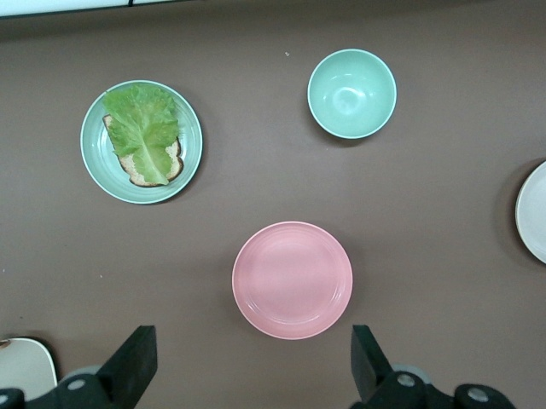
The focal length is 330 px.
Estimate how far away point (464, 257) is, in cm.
56.0
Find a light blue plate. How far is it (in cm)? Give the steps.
Position in the image: (351, 89)
Edges: (351, 48), (351, 138)
Span in pixels = 138 - 48 = 90 px
Actual span ~ 13.6 cm
Depth = focal length * actual span / span in pixels = 330 * 13.6 / 90 = 49.9 cm
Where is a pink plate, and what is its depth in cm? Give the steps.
Position in the image: (293, 273)
Edges: (232, 280), (351, 280)
Span in pixels = 351 - 232 = 119 px
Actual span ~ 19.7 cm
Depth = focal length * actual span / span in pixels = 330 * 19.7 / 119 = 54.6 cm
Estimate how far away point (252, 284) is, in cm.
56.2
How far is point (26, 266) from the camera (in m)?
0.572
